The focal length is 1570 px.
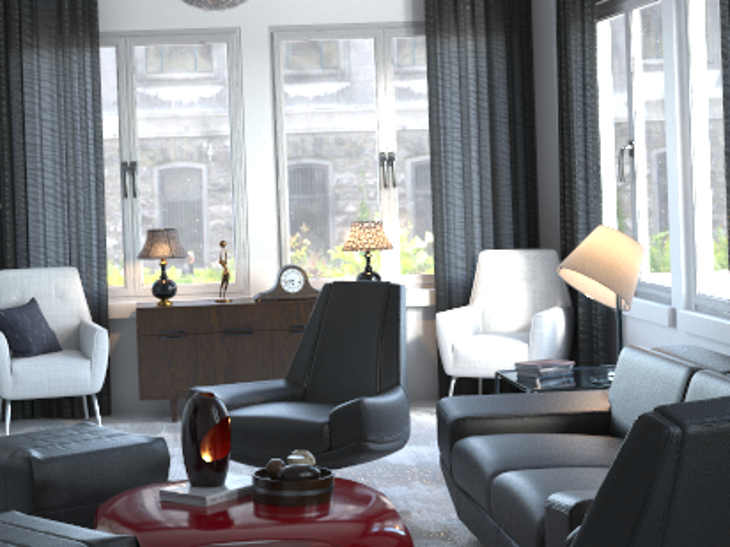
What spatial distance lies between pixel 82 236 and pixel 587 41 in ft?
9.31

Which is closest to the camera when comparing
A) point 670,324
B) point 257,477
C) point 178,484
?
point 257,477

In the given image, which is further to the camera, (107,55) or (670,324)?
(107,55)

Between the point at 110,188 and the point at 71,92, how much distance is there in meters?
0.58

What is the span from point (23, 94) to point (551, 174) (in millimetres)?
2931

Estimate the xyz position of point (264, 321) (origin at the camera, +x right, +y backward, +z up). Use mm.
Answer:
(-521, -8144, -247)

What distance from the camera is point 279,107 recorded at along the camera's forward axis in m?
8.57

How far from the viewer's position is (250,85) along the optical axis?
8548 millimetres

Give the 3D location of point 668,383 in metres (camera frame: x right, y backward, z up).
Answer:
(0.96, -5.12, -0.34)

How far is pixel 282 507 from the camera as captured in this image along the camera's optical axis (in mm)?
4589

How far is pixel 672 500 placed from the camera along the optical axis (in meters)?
2.93

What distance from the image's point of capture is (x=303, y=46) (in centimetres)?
860

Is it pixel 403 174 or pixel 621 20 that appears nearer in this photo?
pixel 621 20

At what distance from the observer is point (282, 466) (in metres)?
4.70

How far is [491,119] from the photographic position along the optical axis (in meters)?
8.61

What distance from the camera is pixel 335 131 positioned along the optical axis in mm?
8651

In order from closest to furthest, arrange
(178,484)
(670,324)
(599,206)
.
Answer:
(178,484) → (670,324) → (599,206)

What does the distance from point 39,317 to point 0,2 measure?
1717 mm

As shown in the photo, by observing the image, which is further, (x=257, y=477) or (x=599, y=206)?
(x=599, y=206)

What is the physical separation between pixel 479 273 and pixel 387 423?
9.21 feet

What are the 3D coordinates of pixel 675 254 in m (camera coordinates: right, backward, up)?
(1.37, -7.13, 0.09)

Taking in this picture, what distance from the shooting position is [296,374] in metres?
6.48

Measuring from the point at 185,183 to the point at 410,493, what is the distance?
293 cm
